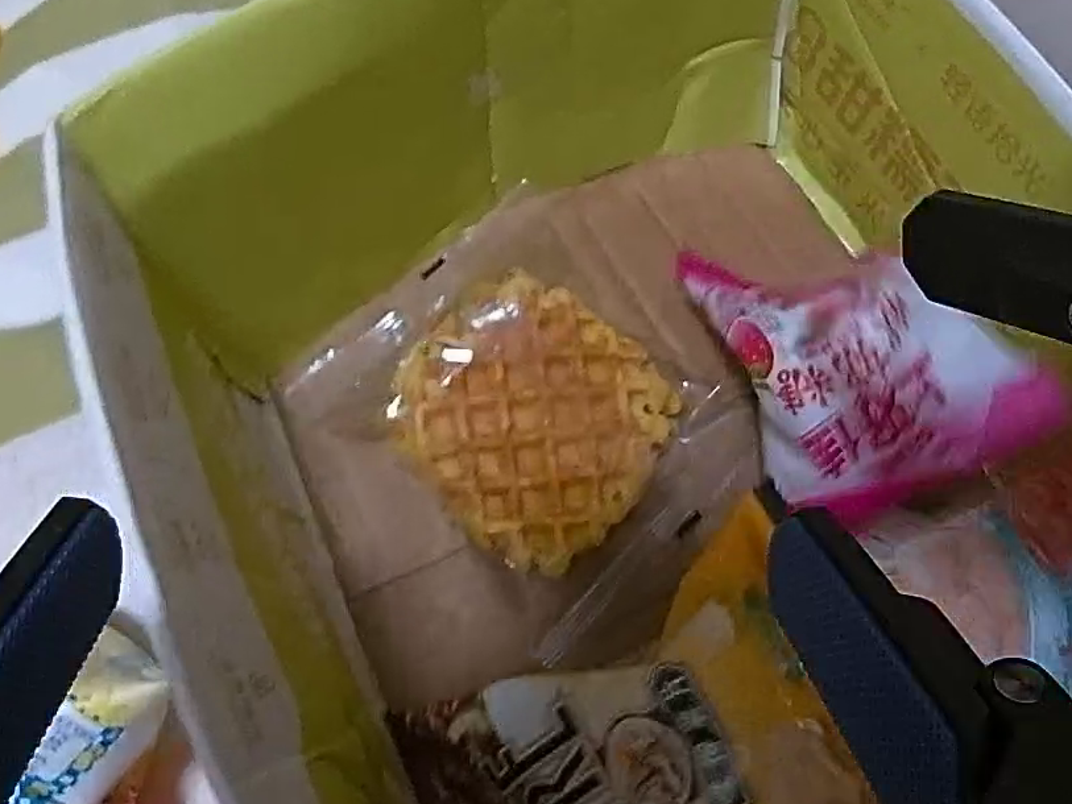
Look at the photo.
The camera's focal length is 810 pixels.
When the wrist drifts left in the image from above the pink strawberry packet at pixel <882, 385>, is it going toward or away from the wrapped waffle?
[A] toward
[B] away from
A

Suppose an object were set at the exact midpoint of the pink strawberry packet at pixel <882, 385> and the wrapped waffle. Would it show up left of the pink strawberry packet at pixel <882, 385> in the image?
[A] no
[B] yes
B

